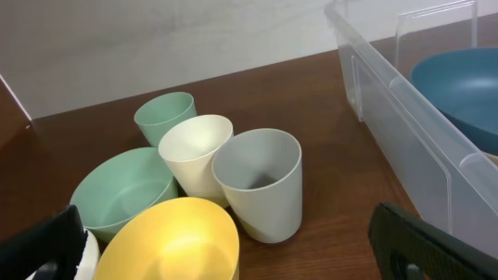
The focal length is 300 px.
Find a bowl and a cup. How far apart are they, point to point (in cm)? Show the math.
Bowl: pixel (176, 243), depth ≈ 29.1 cm
Cup: pixel (257, 162), depth ≈ 29.4 cm
Difference in the image plane ≈ 11.0 cm
Depth difference = 29.4 − 29.1 = 0.3 cm
Distance = √(difference in the image plane² + depth difference²) = √(11.0² + 0.3²) = 11.0 cm
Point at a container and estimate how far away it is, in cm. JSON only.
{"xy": [450, 11], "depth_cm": 39.4}
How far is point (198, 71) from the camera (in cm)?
63.4
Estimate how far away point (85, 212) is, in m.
0.325
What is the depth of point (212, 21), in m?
0.579
